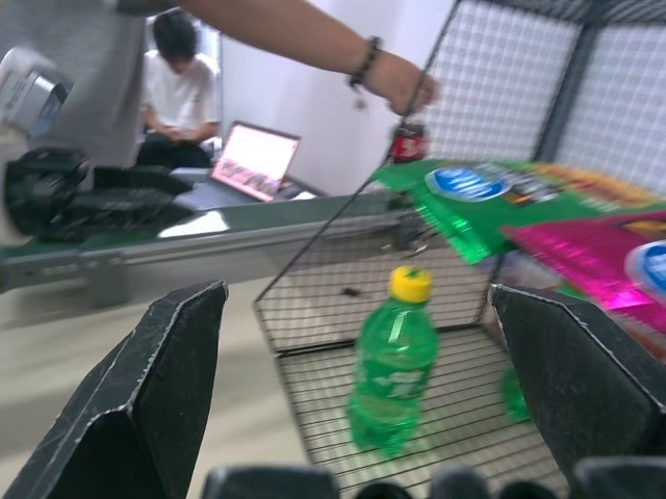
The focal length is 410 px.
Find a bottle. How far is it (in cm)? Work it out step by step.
Location: (399, 335)
Opposite edges: (358, 350), (431, 370)
Size in the image = √((431 - 358)² + (370 - 350)²) = 76 px
Real size ≈ 5.9 cm
Distance = focal length · real size / size in the image = 410 · 5.9 / 76 = 31.8 cm
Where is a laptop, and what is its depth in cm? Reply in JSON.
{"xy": [251, 168], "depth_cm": 120.3}
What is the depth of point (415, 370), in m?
0.311
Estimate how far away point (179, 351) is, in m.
0.071
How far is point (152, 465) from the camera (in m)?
0.062
